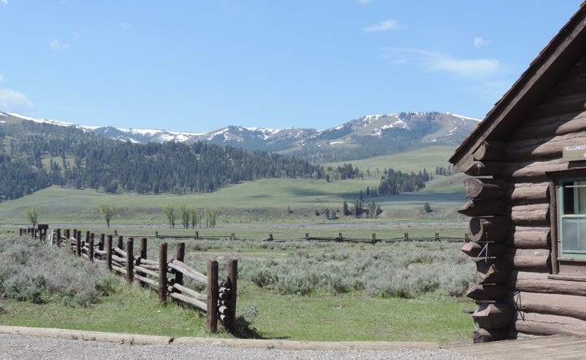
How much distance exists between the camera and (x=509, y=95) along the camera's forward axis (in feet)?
32.2

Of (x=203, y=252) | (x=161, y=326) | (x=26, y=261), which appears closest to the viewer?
(x=161, y=326)

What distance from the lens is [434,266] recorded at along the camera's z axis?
74.4ft

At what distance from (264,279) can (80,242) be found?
391 inches

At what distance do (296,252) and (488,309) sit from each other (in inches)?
1001

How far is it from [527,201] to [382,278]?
9780mm

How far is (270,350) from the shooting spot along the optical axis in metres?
8.59

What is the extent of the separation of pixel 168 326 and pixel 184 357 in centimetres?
385

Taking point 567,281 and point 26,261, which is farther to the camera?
point 26,261

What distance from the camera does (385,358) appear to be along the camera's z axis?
25.7 ft

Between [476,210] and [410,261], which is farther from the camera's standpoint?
[410,261]

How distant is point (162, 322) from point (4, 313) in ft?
10.8

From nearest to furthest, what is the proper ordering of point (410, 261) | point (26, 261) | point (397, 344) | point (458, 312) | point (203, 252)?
1. point (397, 344)
2. point (458, 312)
3. point (26, 261)
4. point (410, 261)
5. point (203, 252)

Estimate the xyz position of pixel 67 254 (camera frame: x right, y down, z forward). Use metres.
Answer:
(-9.09, 3.01, 24.75)

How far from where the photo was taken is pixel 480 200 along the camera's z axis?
9.96m

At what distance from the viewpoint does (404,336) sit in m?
12.0

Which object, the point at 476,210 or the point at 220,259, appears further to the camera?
the point at 220,259

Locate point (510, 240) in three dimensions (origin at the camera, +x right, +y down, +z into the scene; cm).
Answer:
(357, 99, 1005)

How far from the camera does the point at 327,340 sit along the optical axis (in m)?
11.2

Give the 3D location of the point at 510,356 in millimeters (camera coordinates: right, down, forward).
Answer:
(2747, 2224, 7730)

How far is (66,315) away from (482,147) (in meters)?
8.89

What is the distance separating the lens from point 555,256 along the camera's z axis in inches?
371

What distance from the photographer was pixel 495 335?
9922mm
